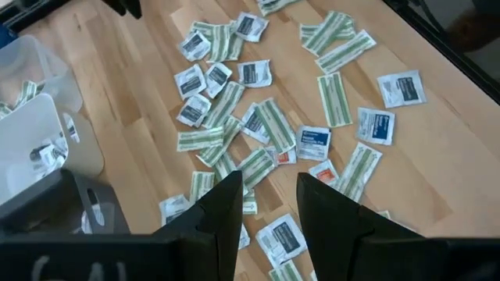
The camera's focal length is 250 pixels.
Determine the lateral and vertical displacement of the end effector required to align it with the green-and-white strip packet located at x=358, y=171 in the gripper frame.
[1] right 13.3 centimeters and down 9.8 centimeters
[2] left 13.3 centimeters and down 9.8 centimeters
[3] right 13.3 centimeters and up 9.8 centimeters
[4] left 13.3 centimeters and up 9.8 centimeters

[1]

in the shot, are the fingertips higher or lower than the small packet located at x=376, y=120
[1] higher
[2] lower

[2]

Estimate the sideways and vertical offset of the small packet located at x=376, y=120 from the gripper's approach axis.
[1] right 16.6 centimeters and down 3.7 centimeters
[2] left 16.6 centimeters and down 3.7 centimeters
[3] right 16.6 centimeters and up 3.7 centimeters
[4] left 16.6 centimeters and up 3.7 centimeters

[1]

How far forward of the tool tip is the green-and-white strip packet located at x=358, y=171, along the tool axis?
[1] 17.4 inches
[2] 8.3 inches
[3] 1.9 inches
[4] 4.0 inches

[2]

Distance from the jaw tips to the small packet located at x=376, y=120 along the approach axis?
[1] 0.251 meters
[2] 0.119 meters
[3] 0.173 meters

[1]

